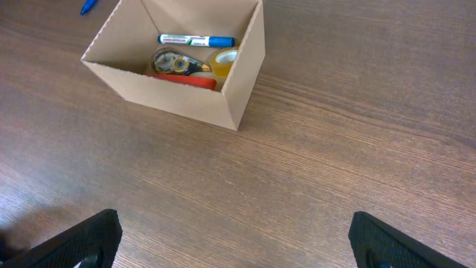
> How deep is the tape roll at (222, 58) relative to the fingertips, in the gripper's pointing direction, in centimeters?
30.3
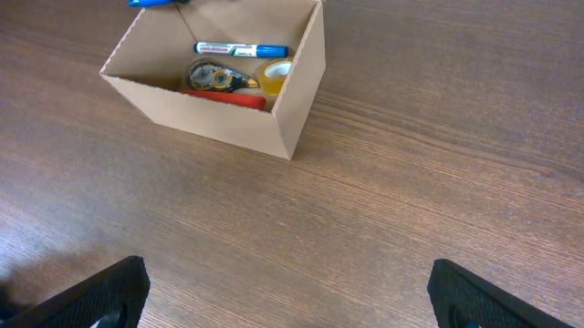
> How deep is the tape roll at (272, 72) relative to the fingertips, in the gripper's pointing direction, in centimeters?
30.3
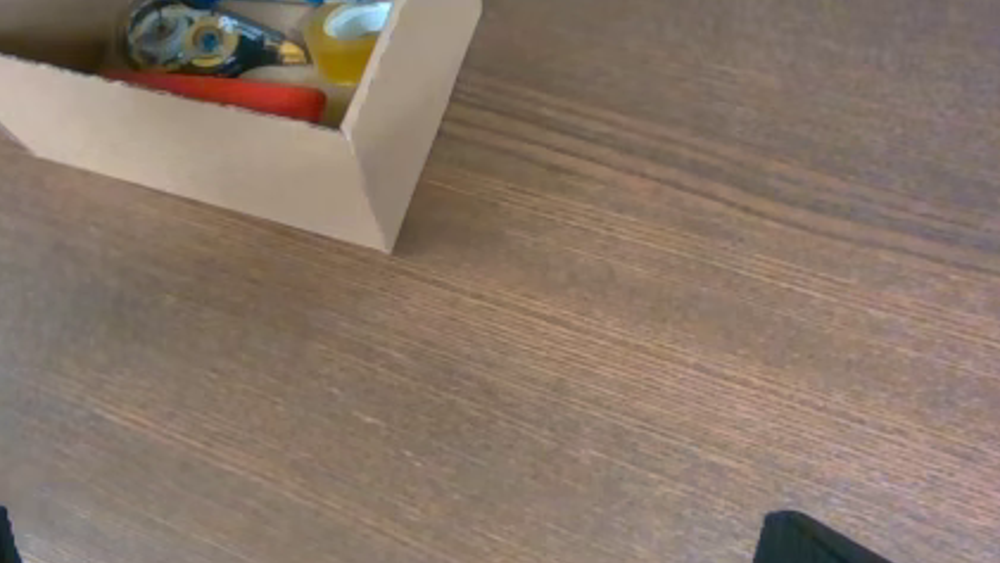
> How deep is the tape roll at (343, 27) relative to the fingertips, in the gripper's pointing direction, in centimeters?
30.3
